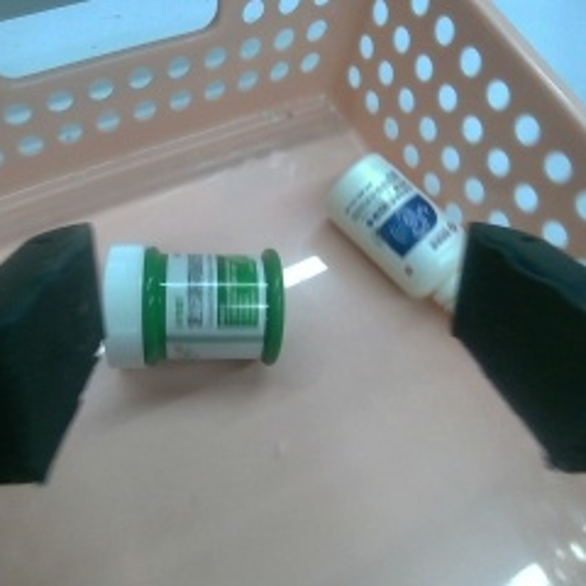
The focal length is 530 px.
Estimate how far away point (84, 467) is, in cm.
17.1
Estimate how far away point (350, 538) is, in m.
0.172
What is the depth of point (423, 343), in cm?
20.2
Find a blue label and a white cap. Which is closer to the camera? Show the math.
Blue label: pixel (394, 225), depth ~ 18.9 cm
White cap: pixel (123, 306), depth ~ 15.6 cm
Comparison: 15.6 < 18.9
Answer: white cap
